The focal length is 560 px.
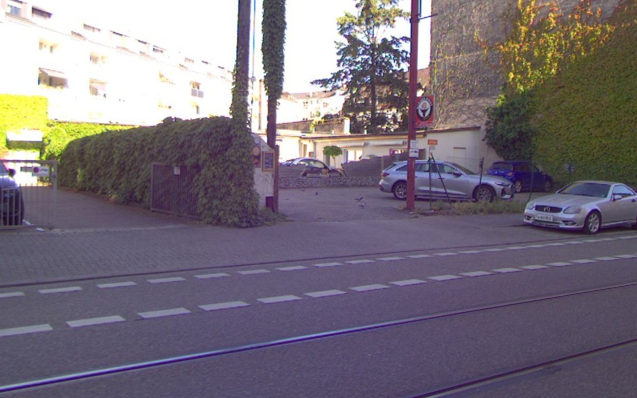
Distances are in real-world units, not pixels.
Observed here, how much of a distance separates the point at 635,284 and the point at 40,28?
187 feet

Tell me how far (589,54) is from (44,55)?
47.5 meters

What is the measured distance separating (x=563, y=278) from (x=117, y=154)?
1451 cm

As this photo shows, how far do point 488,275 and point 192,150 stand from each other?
311 inches

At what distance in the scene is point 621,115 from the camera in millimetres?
27603

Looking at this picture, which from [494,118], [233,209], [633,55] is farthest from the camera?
[494,118]

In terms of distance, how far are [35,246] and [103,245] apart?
1099mm

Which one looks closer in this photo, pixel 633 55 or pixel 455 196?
pixel 455 196

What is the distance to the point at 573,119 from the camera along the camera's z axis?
2944 cm

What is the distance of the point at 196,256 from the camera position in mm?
9323

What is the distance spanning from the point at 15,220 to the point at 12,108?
80.2 ft

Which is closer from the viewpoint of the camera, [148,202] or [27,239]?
[27,239]

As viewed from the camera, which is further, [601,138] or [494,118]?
[494,118]

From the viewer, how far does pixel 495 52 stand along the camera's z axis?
33109mm

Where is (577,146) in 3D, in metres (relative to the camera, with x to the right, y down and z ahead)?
(12.86, -2.56, 29.28)

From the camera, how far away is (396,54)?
52031mm

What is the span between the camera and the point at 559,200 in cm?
1524

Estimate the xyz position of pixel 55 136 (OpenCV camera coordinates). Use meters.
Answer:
(-14.87, -3.40, 30.57)

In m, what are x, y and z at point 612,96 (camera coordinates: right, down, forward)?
(13.87, -4.72, 27.88)

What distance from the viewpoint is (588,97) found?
94.3 ft

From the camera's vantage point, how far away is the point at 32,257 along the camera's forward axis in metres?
8.41

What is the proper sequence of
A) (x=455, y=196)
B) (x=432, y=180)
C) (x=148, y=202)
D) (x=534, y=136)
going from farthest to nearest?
(x=534, y=136)
(x=432, y=180)
(x=455, y=196)
(x=148, y=202)

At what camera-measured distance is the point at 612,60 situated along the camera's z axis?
91.2 ft
